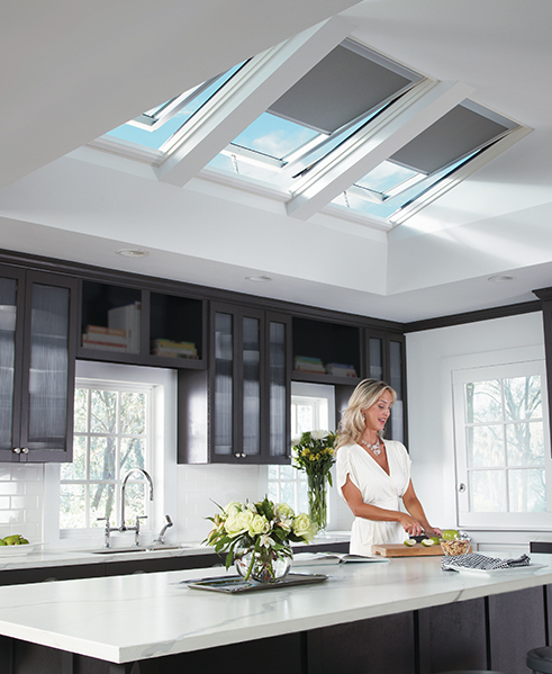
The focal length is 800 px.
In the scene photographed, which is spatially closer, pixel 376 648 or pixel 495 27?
pixel 376 648

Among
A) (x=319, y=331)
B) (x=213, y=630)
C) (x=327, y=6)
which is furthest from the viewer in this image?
(x=319, y=331)

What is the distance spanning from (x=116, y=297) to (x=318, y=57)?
2008 millimetres

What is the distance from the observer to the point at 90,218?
13.5 feet

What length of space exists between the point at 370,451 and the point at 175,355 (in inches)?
70.9

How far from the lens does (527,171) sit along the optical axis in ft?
15.3

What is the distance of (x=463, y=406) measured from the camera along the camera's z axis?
6157 mm

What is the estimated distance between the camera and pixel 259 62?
12.0 feet

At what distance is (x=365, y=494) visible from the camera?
143 inches

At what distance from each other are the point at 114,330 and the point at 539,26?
2838 millimetres

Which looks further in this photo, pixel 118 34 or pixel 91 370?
pixel 91 370

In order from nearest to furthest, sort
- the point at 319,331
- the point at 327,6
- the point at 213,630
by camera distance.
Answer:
the point at 213,630 < the point at 327,6 < the point at 319,331

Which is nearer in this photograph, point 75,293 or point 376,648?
point 376,648

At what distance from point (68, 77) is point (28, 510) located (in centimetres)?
291

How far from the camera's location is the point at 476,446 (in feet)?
19.8

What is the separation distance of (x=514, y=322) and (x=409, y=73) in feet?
8.37

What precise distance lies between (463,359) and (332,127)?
2.54 meters

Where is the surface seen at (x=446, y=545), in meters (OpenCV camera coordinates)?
(0.64, 0.78, 3.00)

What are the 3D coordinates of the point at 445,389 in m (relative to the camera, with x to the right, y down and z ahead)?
(1.34, 0.42, 6.29)

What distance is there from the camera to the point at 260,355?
18.1 ft

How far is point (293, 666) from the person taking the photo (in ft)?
7.04

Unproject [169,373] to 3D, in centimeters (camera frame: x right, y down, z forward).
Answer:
(-72, 24, 540)

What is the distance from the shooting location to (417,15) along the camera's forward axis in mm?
3329
